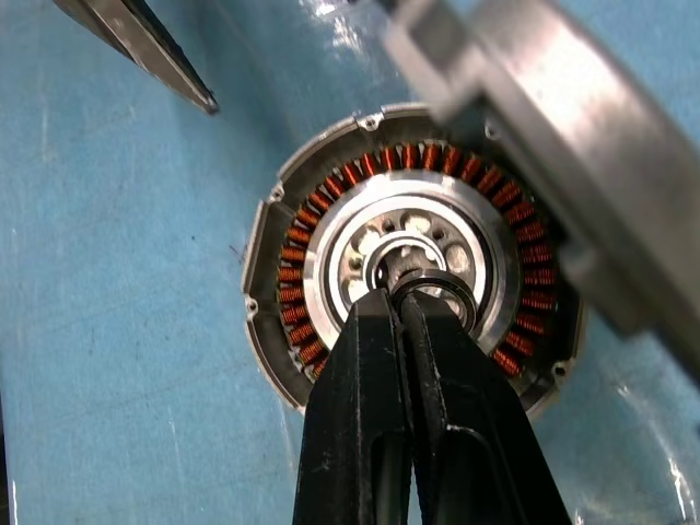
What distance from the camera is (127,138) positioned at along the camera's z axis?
0.181 m

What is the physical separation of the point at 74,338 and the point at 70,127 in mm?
93

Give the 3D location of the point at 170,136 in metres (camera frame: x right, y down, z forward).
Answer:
(-0.072, -0.053, 0.176)

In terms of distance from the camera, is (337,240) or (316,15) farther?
(316,15)

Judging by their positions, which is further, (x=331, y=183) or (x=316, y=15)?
(x=316, y=15)

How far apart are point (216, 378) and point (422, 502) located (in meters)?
0.109

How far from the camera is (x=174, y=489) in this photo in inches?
5.99

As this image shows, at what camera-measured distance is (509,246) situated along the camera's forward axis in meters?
0.111

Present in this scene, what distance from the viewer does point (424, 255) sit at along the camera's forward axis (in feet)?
0.381

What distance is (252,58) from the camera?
0.173m

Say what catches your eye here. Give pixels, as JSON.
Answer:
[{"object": "small black ring", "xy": [440, 298]}]

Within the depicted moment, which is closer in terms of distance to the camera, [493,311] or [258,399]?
[493,311]

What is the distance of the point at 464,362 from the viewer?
0.069 meters

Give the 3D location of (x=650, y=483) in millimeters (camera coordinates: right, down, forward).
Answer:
(84, 60, 121)

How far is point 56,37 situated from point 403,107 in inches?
7.23

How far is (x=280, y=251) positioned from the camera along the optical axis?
0.127 metres

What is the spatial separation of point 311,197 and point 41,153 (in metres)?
0.146

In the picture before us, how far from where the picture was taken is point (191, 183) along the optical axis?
16.9 cm
